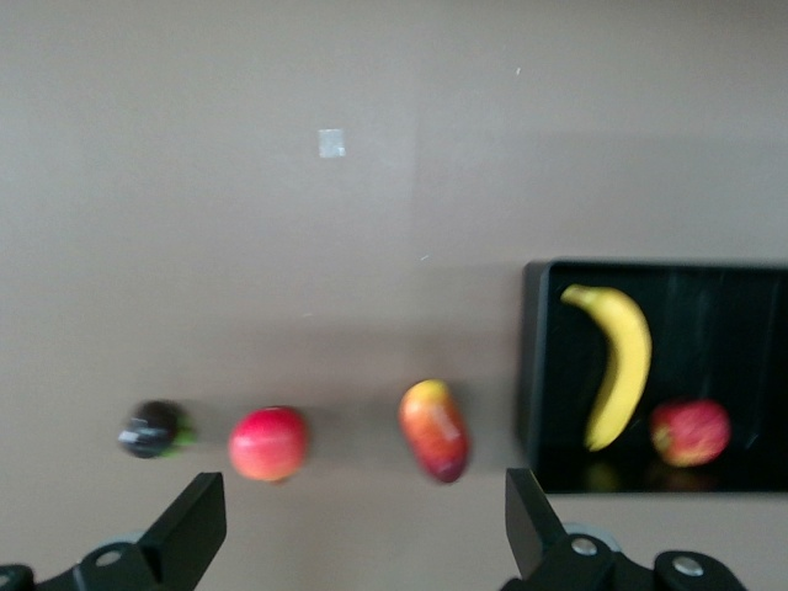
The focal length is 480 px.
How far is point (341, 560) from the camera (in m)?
0.595
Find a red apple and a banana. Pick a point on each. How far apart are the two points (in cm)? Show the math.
Red apple: at (691, 431), depth: about 52.1 cm
Banana: at (611, 308), depth: about 51.8 cm
Offset across the image: about 16.3 cm
Depth offset = 52.1 - 51.8 = 0.3 cm
Total distance = sqrt(offset across the image^2 + depth offset^2) = sqrt(16.3^2 + 0.3^2) = 16.3 cm
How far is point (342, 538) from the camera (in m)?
0.591
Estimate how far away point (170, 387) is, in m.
0.555
